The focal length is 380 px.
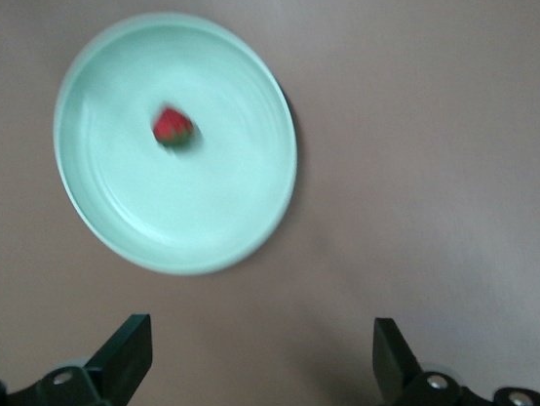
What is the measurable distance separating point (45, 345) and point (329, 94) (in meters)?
0.373

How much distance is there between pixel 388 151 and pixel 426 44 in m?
0.083

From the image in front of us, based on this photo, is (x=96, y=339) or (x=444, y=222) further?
(x=96, y=339)

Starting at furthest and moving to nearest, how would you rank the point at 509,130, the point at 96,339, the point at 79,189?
the point at 96,339
the point at 79,189
the point at 509,130

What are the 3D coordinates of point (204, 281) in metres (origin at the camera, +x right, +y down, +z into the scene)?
(-0.059, 0.071, 0.345)

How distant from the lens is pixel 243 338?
35.1cm

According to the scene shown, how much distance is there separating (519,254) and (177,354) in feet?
1.031

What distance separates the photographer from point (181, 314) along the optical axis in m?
0.357

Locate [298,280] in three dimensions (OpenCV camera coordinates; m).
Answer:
(0.025, 0.067, 0.329)

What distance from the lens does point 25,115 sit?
13.44 inches

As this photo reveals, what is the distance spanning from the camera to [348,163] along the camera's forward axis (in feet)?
0.982

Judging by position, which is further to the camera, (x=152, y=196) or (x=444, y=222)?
(x=152, y=196)

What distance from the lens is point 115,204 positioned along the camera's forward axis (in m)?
0.333

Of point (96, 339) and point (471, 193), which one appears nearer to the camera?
point (471, 193)

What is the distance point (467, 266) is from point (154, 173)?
0.271 metres

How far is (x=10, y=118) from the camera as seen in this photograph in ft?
1.131

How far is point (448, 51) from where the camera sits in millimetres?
269

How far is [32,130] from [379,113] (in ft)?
0.991

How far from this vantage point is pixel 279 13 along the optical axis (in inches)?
11.20

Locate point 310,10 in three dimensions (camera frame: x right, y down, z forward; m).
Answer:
(0.031, -0.145, 0.280)

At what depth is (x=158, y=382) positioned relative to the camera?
379 millimetres

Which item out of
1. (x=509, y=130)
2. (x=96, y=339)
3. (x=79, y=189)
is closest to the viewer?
(x=509, y=130)

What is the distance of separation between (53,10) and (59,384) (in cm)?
32.1
